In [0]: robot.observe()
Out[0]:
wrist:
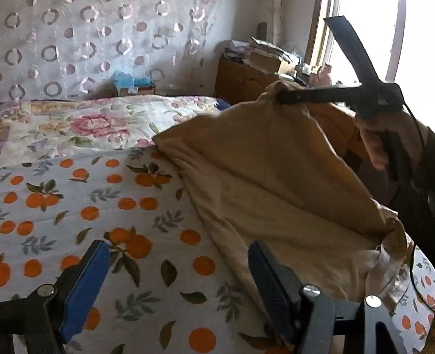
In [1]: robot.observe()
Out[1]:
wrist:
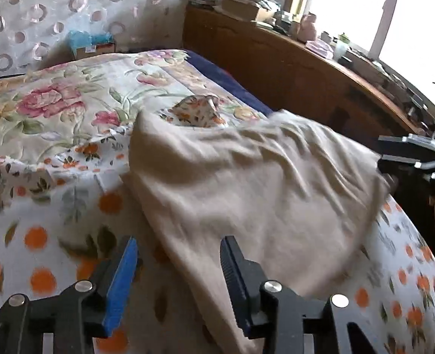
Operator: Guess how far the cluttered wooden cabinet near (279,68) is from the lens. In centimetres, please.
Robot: 134.1
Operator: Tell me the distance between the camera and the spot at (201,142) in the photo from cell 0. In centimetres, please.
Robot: 31.8
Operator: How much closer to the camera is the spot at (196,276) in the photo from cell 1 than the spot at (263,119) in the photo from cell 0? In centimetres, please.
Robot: 16.9
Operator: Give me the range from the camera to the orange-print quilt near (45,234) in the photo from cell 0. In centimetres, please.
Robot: 17.0
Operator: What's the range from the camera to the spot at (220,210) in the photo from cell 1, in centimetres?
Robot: 15.6
